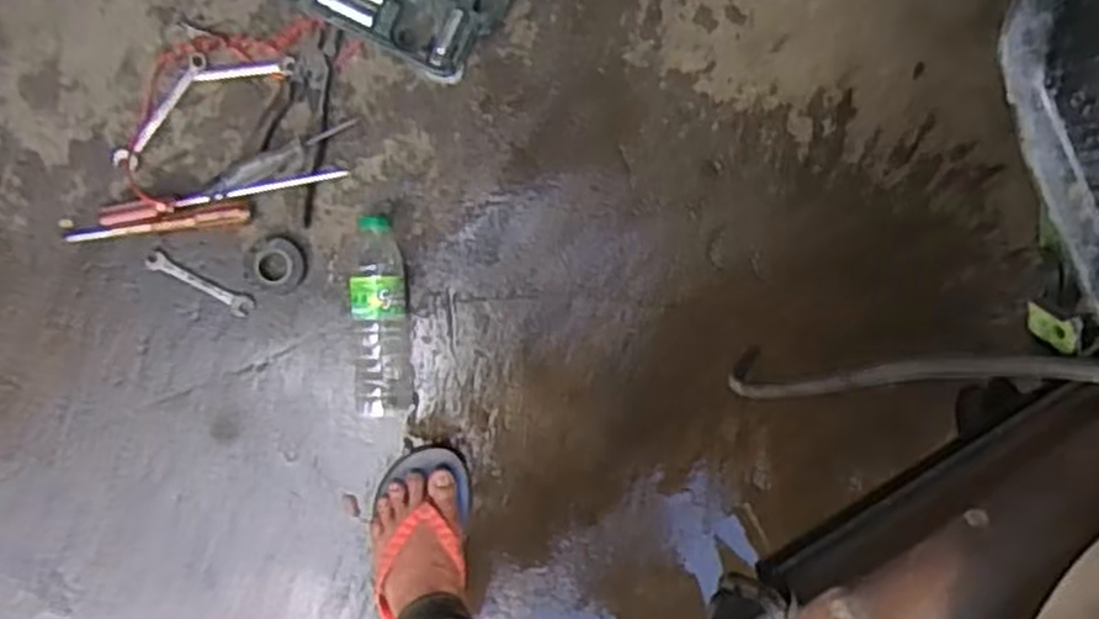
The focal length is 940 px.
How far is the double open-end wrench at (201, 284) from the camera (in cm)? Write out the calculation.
Edges: (146, 255), (253, 310)
Real size across the line of sight ≈ 13.5 cm
Size in pixels = √((253 − 146)² + (310 − 255)²) = 120 px
Depth = focal length × real size ÷ size in pixels = 940 × 13.5 ÷ 120 = 105.8 cm
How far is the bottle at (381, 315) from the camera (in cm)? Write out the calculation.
Edges: (371, 213), (387, 416)
Real size across the line of sight ≈ 22.8 cm
Size in pixels = √((387 − 371)² + (416 − 213)²) = 204 px
Depth = focal length × real size ÷ size in pixels = 940 × 22.8 ÷ 204 = 105.1 cm
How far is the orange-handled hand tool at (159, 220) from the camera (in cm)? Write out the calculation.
Edges: (63, 231), (253, 211)
Real size across the line of sight ≈ 21.1 cm
Size in pixels = √((253 − 63)² + (231 − 211)²) = 191 px
Depth = focal length × real size ÷ size in pixels = 940 × 21.1 ÷ 191 = 103.8 cm
